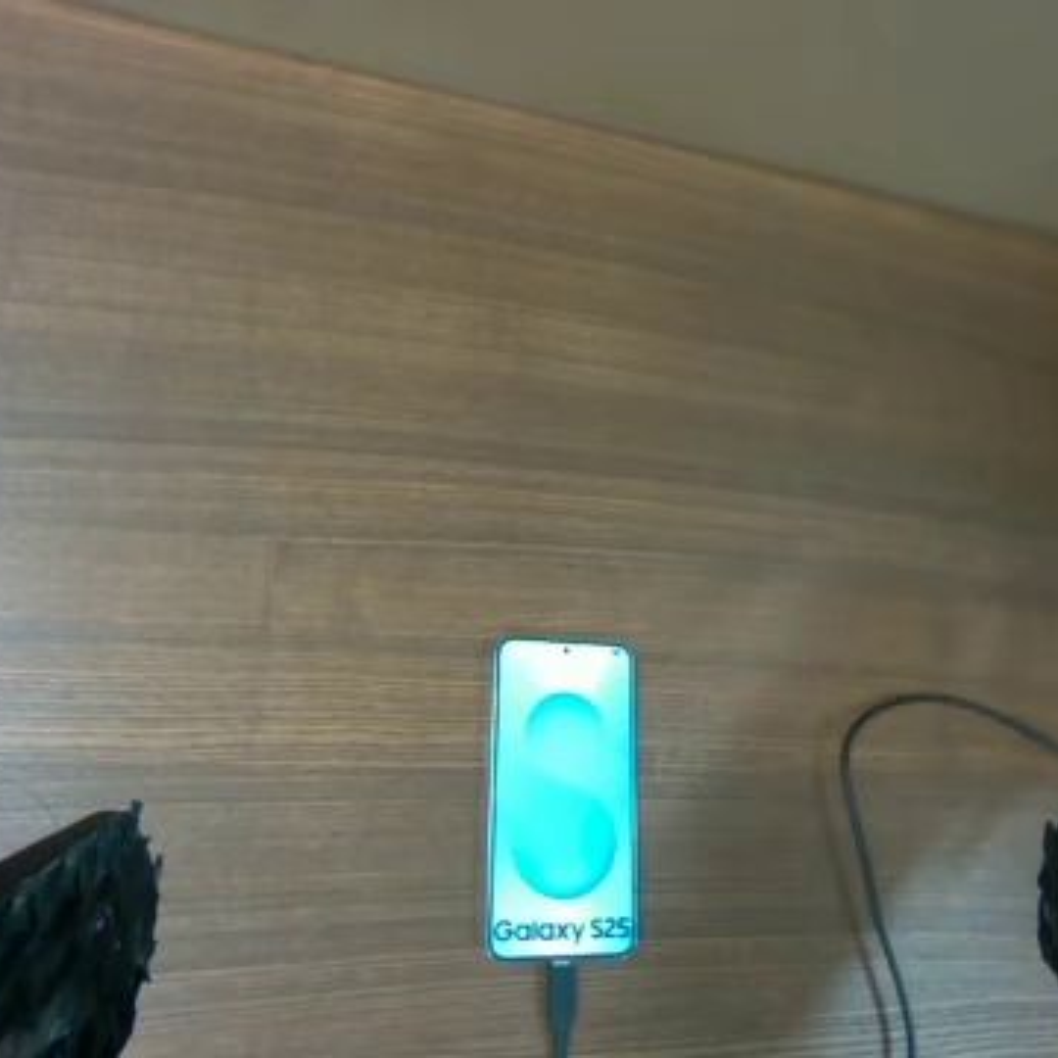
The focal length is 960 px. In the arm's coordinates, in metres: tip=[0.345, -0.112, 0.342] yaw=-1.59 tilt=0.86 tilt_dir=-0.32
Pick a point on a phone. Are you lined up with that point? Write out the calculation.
Phone: at (565, 718)
Going straight down, the gripper lands at: (337, 877)
Error right in the picture ~ 0.100 m
Error up in the picture ~ 0.074 m
Picture right, in the arm's axes = (cos(yaw), sin(yaw)) = (cos(-1.59), sin(-1.59)) = (-0.019, -1.000)
Picture up, in the arm's axes = (-sin(yaw), cos(yaw)) = (1.000, -0.019)
Move = error right * picture right + error up * picture up = 0.100 * (-0.019, -1.000) + 0.074 * (1.000, -0.019) = (0.072, -0.101) m
Goal = tip + move = (0.345, -0.112) + (0.072, -0.101) = (0.417, -0.213) m
Length of the move = sqrt(0.072**2 + (-0.101)**2) = 0.124 m
Lined up (within 0.02 m)? 0.124 >= 0.02, so no
